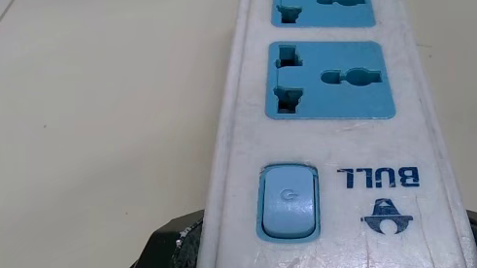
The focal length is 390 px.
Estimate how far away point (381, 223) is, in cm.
7.8
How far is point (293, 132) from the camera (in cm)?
9.1
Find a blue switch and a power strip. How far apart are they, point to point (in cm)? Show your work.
Blue switch: pixel (289, 185), depth ~ 8.3 cm
Power strip: pixel (338, 231), depth ~ 7.8 cm
Difference in the image plane ~ 1.4 cm
Depth difference = 8.3 - 7.8 = 0.5 cm
Total distance = sqrt(difference in the image plane**2 + depth difference**2) = sqrt(1.4**2 + 0.5**2) = 1.5 cm
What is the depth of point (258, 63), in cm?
10.7
